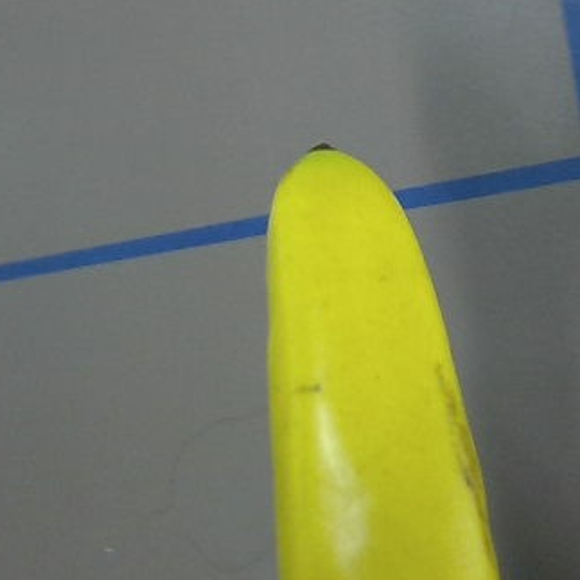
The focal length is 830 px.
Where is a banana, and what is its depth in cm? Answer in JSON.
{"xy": [388, 570], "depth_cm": 12.2}
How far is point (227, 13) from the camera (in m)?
0.452
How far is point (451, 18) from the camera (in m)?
0.399
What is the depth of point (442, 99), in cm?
39.5
